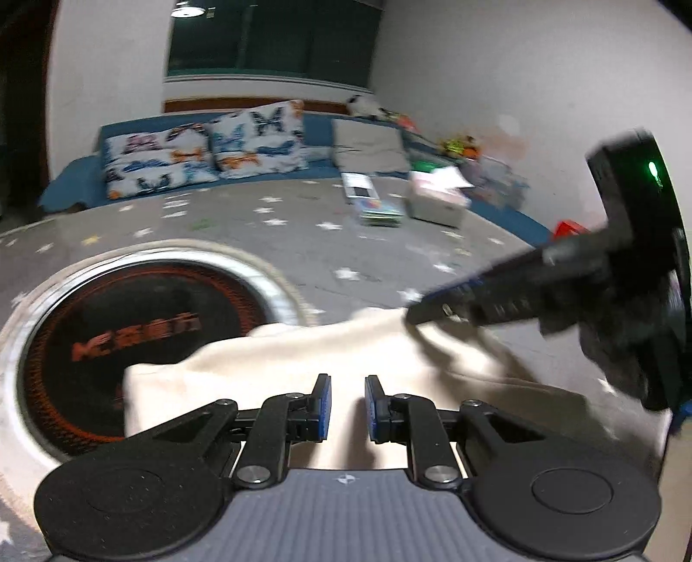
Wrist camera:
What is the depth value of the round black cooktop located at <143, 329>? 0.23 m
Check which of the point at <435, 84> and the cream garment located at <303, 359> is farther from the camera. the point at <435, 84>
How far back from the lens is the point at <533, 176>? 1.84 m
